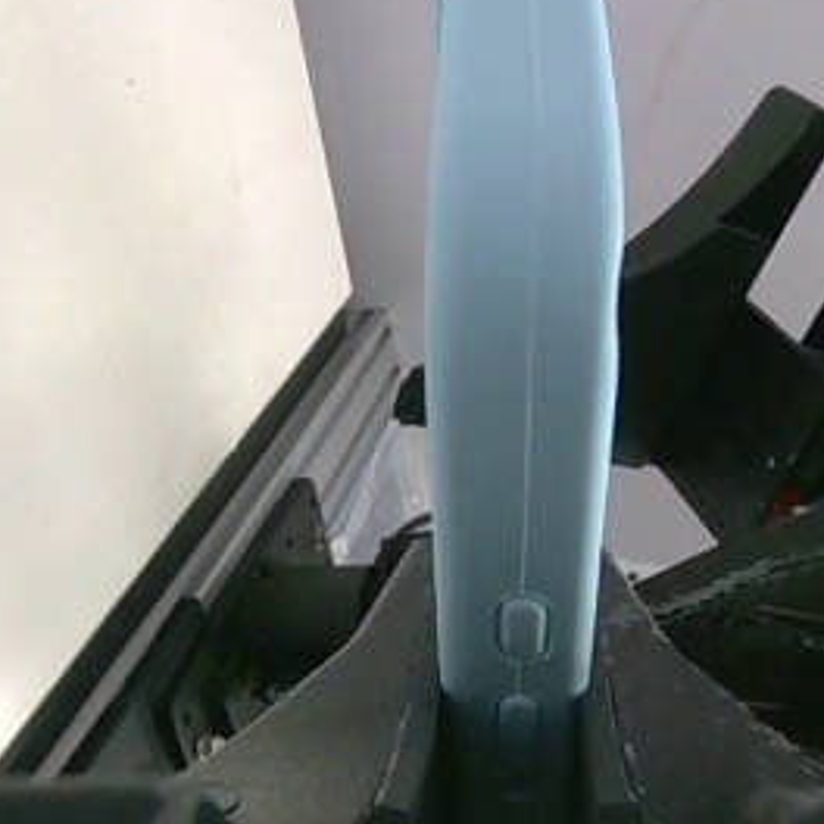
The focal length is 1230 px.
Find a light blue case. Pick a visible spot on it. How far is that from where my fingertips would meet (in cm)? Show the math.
Where the fingertips would meet: at (519, 563), depth ≈ 14.9 cm
Light blue case: at (529, 129), depth ≈ 7.6 cm
Forward = object depth − fingertip depth = 7.6 − 14.9 = -7.3 cm
Right of the fingertips ≈ 0.1 cm
Down from the fingertips ≈ -3.5 cm
Straight-line distance = √(forward² + right² + down²) = √((-7.3)² + 0.1² + (-3.5)²) = 8.1 cm
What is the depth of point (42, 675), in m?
0.430
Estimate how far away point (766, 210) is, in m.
0.294
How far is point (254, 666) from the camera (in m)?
0.569
